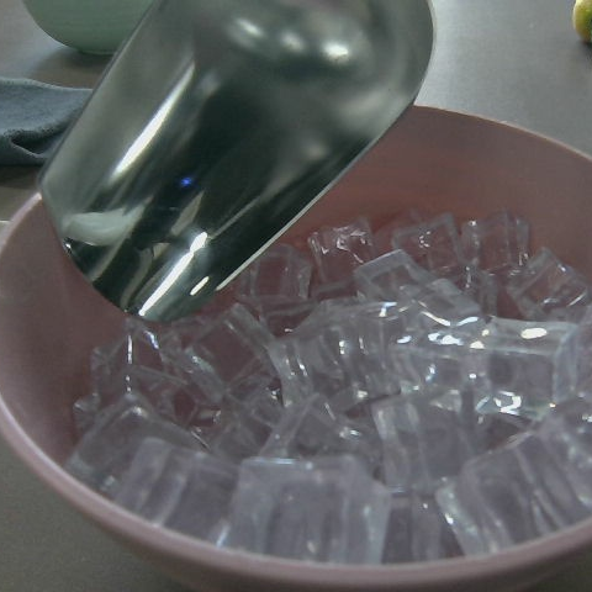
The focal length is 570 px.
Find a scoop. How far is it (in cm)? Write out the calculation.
Position in the image: (234, 107)
Opposite edges: (140, 24), (315, 199)
Size in pixels = √((315 - 140)² + (199 - 24)²) = 247 px
Real size ≈ 7.4 cm
Distance = focal length × real size / size in pixels = 570 × 7.4 / 247 = 17.1 cm
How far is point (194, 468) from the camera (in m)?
0.139
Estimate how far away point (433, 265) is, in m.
0.241
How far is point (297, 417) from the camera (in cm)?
18.6
